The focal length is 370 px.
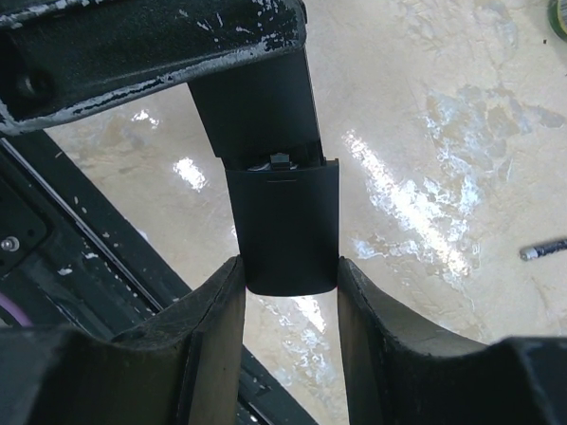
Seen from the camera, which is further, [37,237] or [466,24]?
[37,237]

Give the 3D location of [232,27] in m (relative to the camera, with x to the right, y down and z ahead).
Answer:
(-0.013, -0.048, 0.099)

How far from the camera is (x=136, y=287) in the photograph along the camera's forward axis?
34.4 cm

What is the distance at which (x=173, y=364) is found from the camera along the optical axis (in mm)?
55

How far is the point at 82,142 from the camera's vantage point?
329 mm

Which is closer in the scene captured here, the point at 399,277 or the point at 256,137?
the point at 256,137

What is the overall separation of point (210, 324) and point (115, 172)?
0.29m

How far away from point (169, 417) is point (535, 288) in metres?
0.35

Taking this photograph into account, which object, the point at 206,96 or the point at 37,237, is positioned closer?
the point at 206,96

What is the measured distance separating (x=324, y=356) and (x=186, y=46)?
0.992ft

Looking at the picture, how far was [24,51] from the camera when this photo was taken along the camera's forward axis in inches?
3.75

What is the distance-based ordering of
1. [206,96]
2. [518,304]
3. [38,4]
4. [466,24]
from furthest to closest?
[518,304]
[466,24]
[206,96]
[38,4]

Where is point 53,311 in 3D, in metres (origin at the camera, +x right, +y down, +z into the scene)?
(-0.209, 0.090, 0.341)

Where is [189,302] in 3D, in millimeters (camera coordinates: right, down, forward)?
(-25, 23, 97)

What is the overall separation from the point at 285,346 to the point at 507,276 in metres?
0.21

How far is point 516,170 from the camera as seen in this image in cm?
30.8

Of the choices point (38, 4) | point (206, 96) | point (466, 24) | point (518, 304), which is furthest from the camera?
point (518, 304)

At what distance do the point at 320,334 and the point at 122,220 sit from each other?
206 millimetres

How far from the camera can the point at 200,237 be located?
333 millimetres

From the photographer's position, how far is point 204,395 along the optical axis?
0.239 ft

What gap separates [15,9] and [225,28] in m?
0.05

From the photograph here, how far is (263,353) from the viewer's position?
0.34 meters

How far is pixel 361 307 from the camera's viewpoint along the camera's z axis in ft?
0.30
